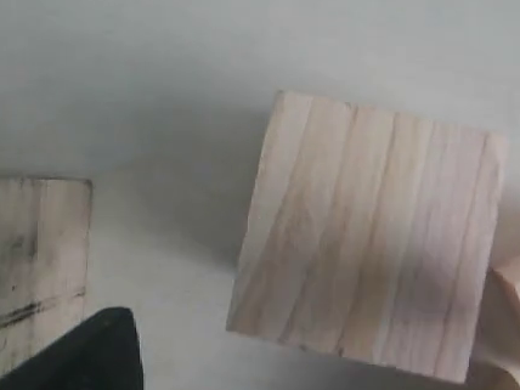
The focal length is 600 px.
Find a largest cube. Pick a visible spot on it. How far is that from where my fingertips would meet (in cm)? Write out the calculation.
Where the fingertips would meet: pixel (353, 346), depth ≈ 12.0 cm
Largest cube: pixel (367, 243), depth ≈ 14.2 cm
Forward = object depth - fingertip depth = 14.2 - 12.0 = 2.2 cm
Right of the fingertips ≈ 0.4 cm
Down from the fingertips ≈ -1.8 cm
Straight-line distance = √(forward² + right² + down²) = √(2.2² + 0.4² + (-1.8)²) = 2.9 cm
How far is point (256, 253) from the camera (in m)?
0.144
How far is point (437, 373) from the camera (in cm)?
14.1
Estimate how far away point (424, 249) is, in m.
0.141
